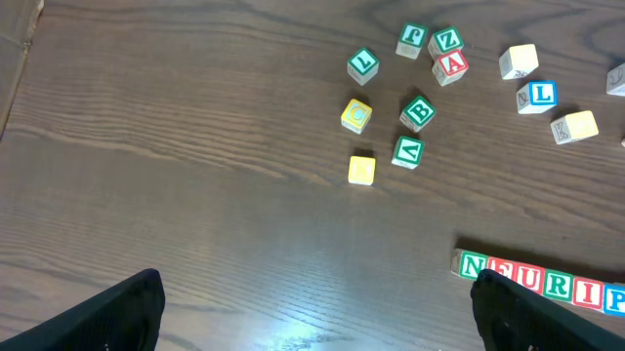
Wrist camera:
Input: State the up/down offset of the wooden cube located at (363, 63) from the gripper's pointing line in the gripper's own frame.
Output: up by 2.2 cm
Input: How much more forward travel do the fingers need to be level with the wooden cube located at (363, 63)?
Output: around 35.7 cm
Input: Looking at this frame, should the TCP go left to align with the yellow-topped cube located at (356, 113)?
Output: no
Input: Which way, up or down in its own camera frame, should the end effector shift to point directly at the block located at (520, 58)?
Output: up
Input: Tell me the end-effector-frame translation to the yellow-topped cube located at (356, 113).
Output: right by 5.3 cm / down by 3.3 cm / forward by 32.1 cm
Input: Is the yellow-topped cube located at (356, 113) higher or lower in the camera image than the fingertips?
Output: higher
